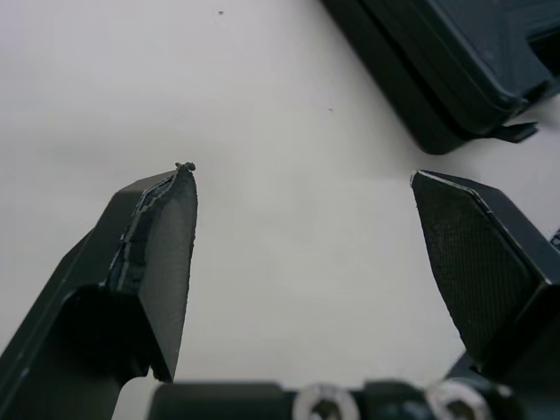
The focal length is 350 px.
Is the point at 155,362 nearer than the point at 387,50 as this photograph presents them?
Yes

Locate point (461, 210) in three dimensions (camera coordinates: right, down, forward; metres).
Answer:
(0.039, 0.000, 0.073)

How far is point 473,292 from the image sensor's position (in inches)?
2.74

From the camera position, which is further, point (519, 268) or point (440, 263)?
point (440, 263)

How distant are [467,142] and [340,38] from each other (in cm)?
13.3

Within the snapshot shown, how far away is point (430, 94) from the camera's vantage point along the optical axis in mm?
253

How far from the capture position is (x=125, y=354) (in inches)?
2.43

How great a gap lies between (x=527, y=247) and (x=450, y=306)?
0.086 ft

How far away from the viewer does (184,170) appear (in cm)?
9.0

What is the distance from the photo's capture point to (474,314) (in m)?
0.069

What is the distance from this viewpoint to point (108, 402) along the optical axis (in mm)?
62

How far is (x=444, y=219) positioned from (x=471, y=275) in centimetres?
1.5

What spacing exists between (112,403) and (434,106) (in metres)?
0.260

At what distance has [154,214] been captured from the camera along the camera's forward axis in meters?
0.065

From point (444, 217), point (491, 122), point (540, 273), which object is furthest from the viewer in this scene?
point (491, 122)

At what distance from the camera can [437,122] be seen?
0.820 ft

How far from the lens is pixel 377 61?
27.4 centimetres

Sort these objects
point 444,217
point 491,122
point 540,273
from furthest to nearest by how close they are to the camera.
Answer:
point 491,122, point 444,217, point 540,273

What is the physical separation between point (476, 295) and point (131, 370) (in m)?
0.068

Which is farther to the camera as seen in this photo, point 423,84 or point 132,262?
point 423,84

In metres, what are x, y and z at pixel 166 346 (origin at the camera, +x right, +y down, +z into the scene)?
(-0.021, 0.025, 0.065)

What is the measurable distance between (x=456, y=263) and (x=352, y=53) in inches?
9.91

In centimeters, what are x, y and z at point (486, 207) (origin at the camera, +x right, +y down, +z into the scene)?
(4.0, -0.1, 6.7)
